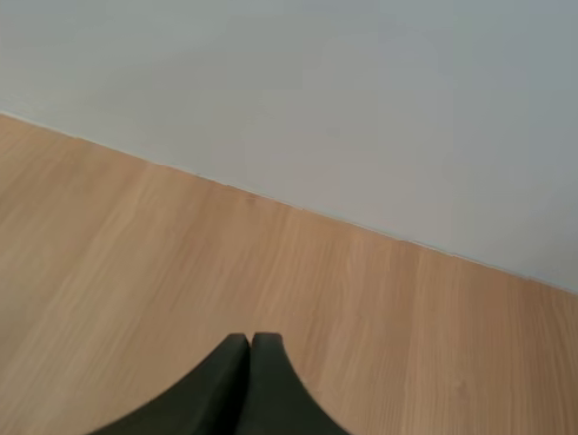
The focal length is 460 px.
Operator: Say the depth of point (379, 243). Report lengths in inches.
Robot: 21 in
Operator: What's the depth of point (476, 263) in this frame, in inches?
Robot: 22 in
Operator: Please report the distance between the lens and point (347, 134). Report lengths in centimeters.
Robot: 46 cm
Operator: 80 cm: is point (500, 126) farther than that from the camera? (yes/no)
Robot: no
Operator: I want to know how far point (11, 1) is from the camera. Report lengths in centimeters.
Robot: 44 cm
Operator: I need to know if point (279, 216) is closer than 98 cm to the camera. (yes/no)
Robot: yes
